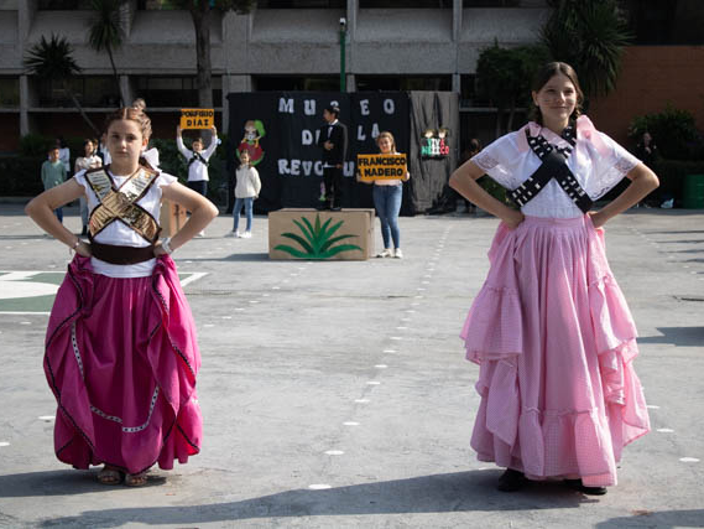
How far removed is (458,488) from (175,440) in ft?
4.33

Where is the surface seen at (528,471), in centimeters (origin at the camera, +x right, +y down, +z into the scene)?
(77, 89, 488)

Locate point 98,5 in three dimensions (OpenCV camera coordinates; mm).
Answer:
(-7402, -7547, 32768)

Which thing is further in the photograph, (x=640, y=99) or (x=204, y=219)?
(x=640, y=99)

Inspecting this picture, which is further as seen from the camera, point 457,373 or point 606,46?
point 606,46

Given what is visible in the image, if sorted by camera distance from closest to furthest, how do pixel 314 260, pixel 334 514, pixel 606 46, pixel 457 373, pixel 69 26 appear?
pixel 334 514
pixel 457 373
pixel 314 260
pixel 606 46
pixel 69 26

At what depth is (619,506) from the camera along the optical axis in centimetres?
486

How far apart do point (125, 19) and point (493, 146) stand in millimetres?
31853

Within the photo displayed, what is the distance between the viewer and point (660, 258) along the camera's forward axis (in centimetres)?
1597

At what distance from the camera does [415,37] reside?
3405 cm

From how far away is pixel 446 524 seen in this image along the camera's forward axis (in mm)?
4598

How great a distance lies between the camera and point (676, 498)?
4.96 meters

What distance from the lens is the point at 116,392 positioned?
5173 millimetres

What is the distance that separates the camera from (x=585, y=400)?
488 centimetres

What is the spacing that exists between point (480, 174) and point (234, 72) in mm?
29971

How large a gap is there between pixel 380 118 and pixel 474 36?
1096 cm

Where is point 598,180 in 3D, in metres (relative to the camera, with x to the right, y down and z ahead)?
(1.15, -0.39, 5.27)

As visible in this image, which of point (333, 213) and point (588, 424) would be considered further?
point (333, 213)

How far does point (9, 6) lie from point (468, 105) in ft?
50.5

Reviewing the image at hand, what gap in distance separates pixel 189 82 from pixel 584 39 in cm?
1279

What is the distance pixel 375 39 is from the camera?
112 feet

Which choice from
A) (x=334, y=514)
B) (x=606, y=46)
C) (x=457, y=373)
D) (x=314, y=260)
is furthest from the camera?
(x=606, y=46)

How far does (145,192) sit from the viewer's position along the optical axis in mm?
5345
